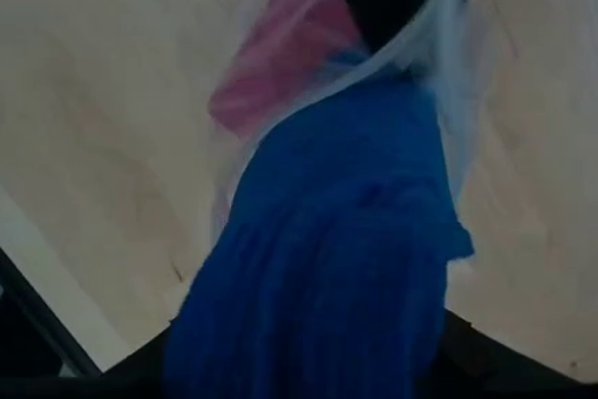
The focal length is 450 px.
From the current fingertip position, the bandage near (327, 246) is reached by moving 0.00 m right, 0.02 m up and 0.03 m back.
